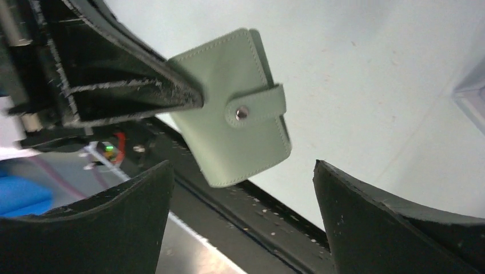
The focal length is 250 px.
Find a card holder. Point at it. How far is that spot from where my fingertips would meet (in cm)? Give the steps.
Where the fingertips would meet: at (243, 166), depth ≈ 14.9 cm
Card holder: at (233, 131), depth ≈ 18.5 cm
Forward = object depth − fingertip depth = 18.5 − 14.9 = 3.6 cm
Right of the fingertips ≈ -0.8 cm
Down from the fingertips ≈ -2.2 cm
Straight-line distance = √(forward² + right² + down²) = √(3.6² + (-0.8)² + (-2.2)²) = 4.3 cm
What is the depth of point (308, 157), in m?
0.356
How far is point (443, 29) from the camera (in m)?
0.287
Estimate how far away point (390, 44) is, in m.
0.306
